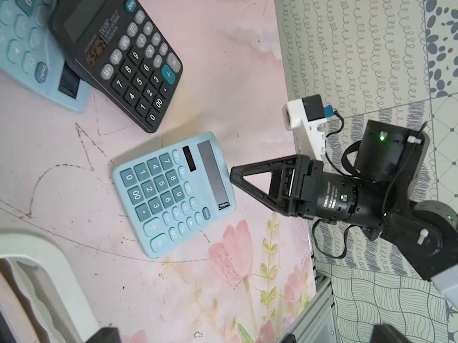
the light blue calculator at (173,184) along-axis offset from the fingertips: 26 centimeters
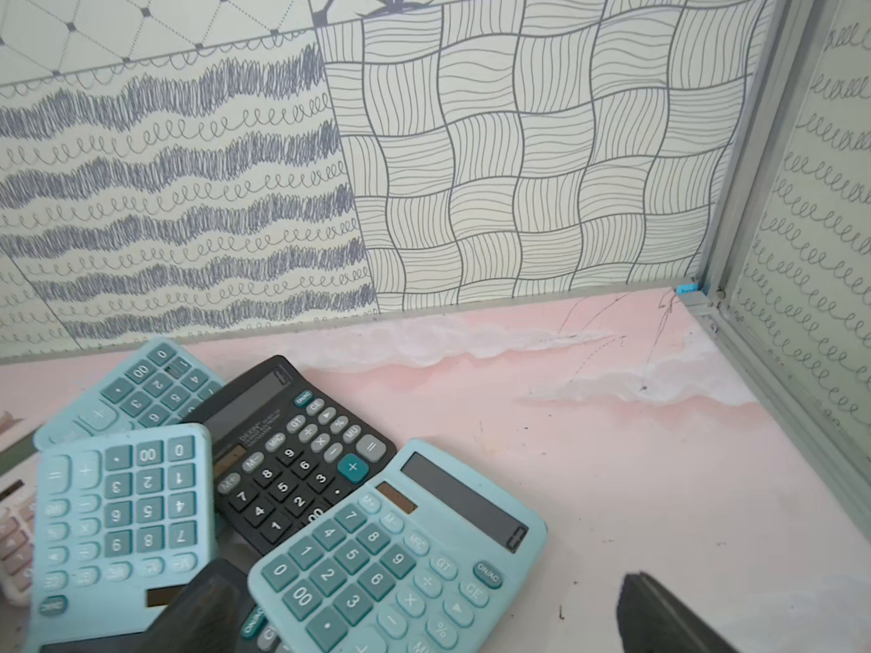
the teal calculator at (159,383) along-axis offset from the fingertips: 24 centimeters
